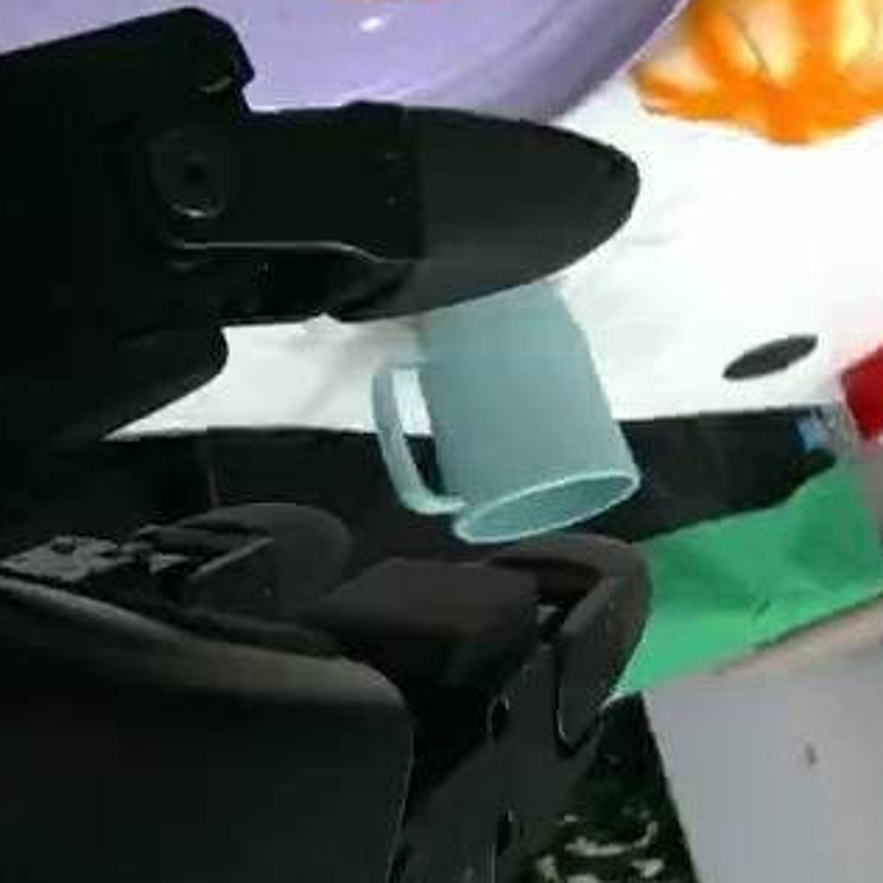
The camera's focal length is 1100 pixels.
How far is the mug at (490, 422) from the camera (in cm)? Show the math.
Physical size ~ 9.5 cm
Opposite edges: (386, 463), (600, 381)
Size in pixels = sqrt((600 - 386)**2 + (463 - 381)**2) = 229 px
Distance from the camera = focal length * physical size / size in pixels = 1100 * 9.5 / 229 = 45.6 cm
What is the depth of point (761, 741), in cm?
251.0
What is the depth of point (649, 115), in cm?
37.3
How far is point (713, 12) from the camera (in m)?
0.297
